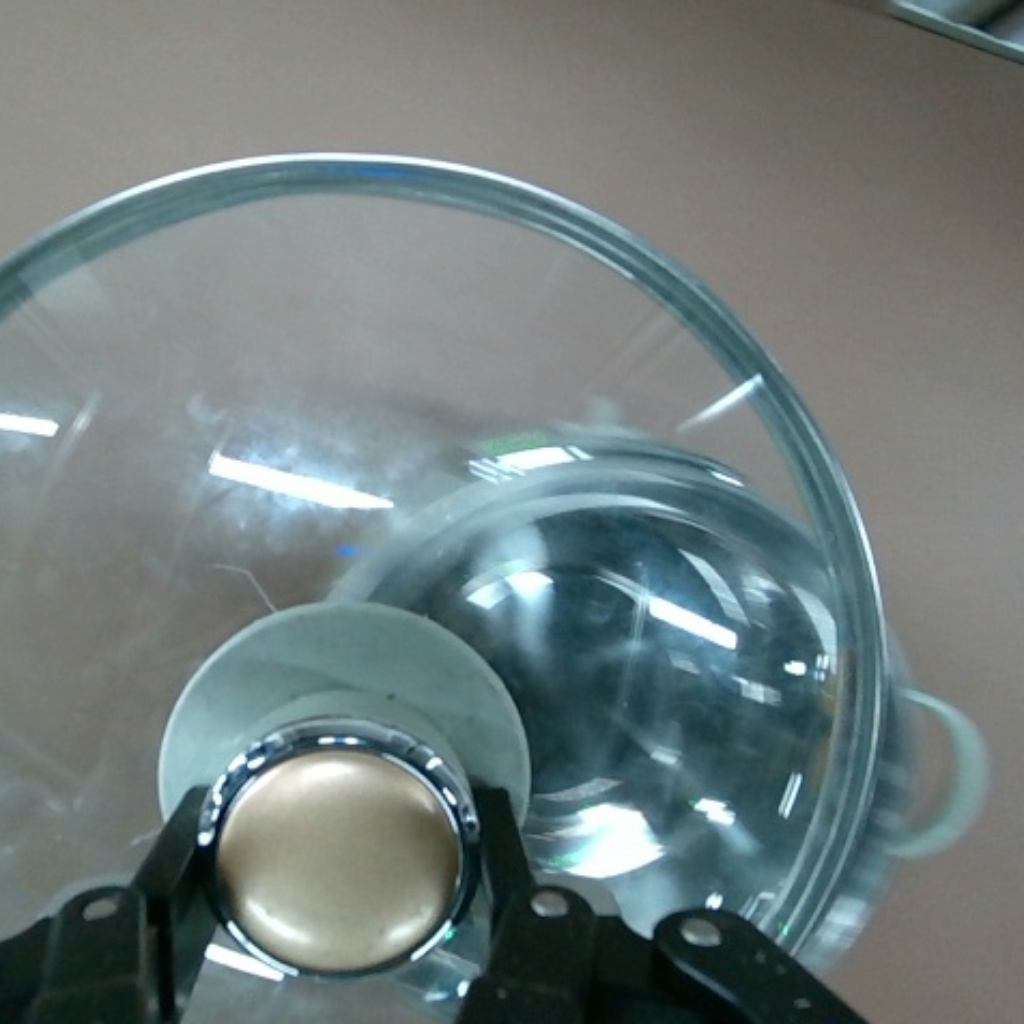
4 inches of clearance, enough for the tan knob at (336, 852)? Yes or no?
yes

